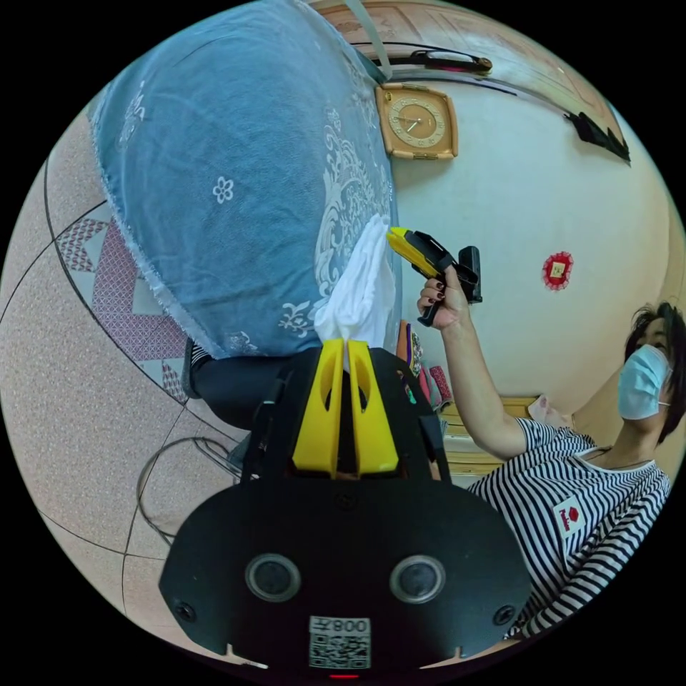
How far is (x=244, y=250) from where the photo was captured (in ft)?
0.583

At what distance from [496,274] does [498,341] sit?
666 millimetres

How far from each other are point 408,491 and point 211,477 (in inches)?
39.25

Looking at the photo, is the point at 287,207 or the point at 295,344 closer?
the point at 287,207

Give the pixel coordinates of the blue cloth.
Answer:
(236, 179)

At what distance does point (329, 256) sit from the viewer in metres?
0.226

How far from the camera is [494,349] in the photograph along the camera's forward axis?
5.105ft

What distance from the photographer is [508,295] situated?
1.156 metres

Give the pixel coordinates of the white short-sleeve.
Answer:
(361, 285)

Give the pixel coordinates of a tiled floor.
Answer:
(79, 372)

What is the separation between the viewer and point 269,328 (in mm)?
271

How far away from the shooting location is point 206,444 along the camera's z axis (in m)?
0.610

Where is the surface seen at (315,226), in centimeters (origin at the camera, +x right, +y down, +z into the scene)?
(-3.2, -13.1, 19.0)

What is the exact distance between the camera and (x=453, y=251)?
1081 mm

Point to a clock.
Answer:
(417, 121)

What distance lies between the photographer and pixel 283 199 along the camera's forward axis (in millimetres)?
152

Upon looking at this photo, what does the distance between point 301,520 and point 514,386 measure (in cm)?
267.1

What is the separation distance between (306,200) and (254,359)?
311 mm

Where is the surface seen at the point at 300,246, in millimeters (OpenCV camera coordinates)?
(-47, -105, 190)

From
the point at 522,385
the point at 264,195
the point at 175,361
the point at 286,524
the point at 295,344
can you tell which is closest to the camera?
the point at 286,524

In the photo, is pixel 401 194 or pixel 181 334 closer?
pixel 181 334
